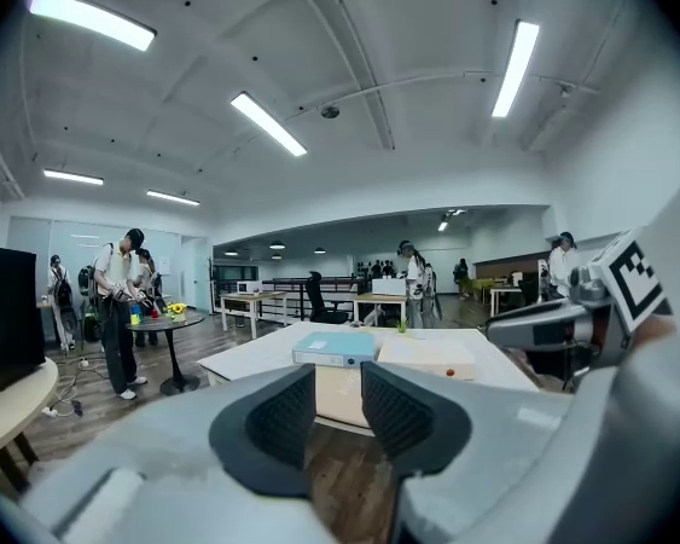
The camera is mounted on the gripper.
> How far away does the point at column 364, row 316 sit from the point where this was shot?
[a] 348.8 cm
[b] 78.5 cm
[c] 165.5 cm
a
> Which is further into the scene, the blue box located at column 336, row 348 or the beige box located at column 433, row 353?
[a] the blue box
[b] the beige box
a
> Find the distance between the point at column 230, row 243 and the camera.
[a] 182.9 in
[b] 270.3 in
a
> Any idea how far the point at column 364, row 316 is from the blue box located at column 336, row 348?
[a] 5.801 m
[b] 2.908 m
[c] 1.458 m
b
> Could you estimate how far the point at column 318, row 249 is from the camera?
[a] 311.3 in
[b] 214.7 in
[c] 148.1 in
b
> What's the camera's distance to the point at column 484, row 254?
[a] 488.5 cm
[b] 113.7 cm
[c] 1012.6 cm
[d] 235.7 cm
a
